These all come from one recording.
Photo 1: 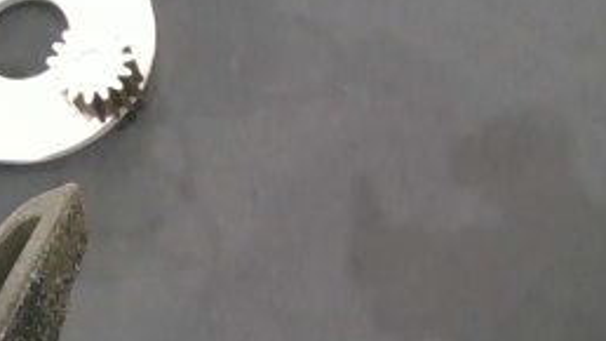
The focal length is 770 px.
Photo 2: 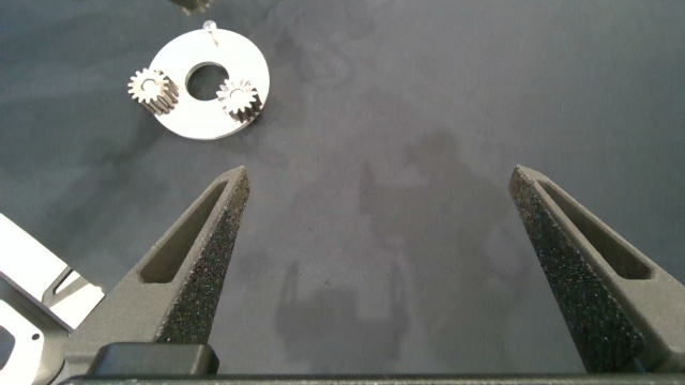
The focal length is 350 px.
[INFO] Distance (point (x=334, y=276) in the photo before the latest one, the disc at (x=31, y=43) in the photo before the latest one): 205 mm
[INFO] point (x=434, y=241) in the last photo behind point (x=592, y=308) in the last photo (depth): 286 mm
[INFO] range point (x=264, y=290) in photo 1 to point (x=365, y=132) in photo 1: 97 mm
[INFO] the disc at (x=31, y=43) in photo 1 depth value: 416 mm
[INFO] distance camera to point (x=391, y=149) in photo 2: 389 mm
